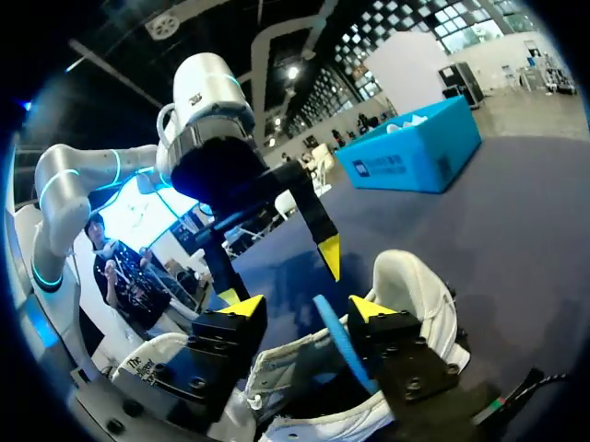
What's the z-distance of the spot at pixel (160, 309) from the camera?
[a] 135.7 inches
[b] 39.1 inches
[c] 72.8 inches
[b] 39.1 inches
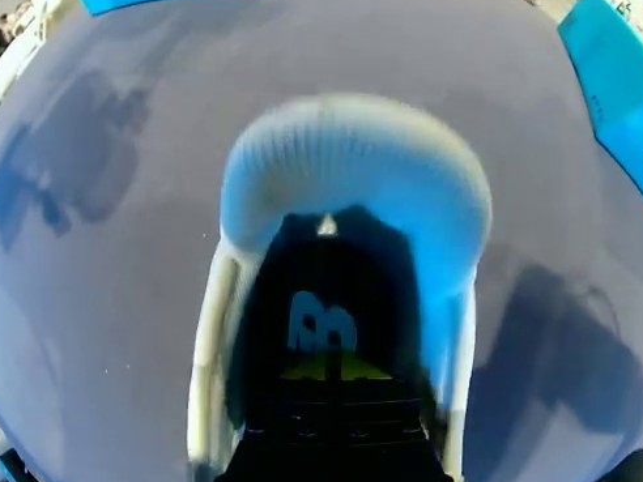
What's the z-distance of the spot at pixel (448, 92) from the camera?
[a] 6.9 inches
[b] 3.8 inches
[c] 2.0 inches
[a] 6.9 inches
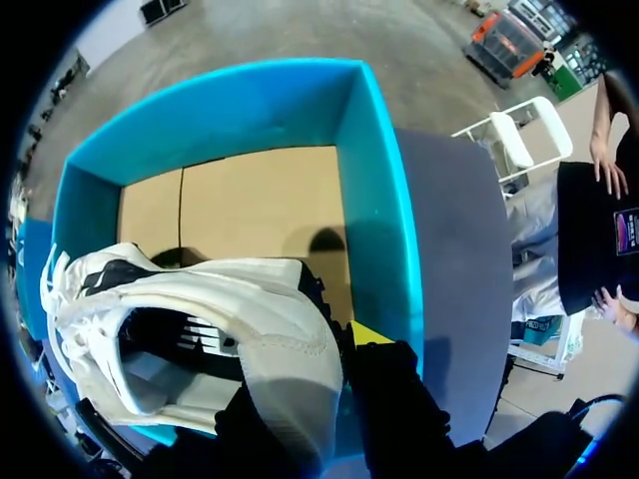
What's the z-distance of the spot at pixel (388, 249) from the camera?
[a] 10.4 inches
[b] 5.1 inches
[b] 5.1 inches
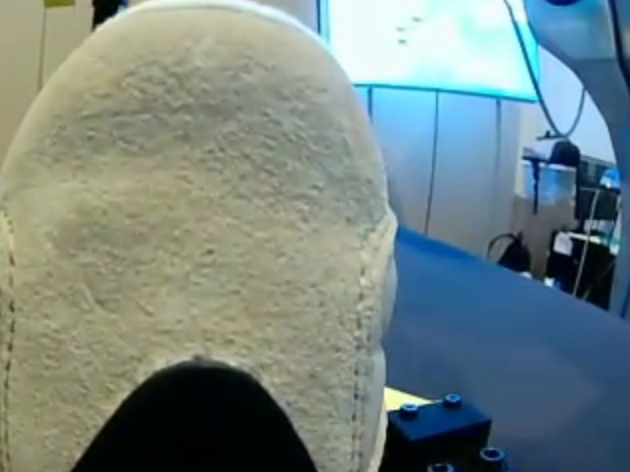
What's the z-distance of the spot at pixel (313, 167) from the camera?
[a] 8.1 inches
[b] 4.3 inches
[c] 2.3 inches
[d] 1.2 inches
[c] 2.3 inches
